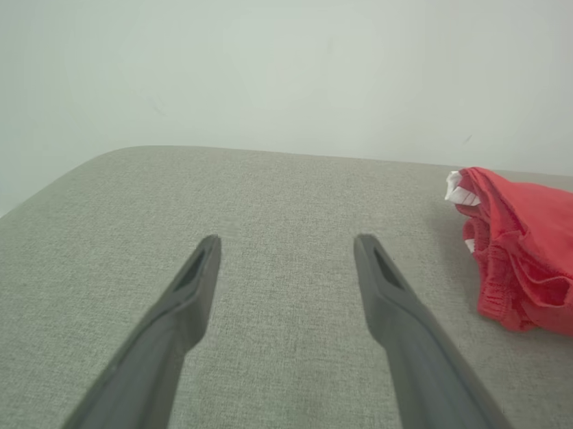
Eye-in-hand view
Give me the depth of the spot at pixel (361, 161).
~46.1 cm
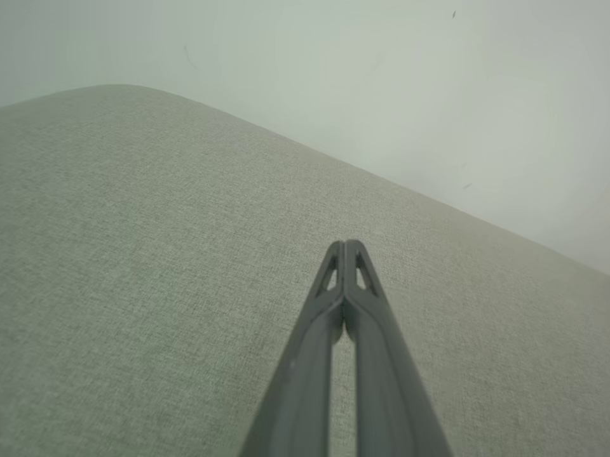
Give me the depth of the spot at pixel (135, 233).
~21.8 cm
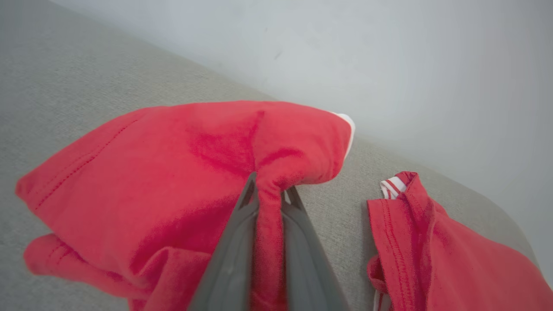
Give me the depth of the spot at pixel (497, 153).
~37.8 cm
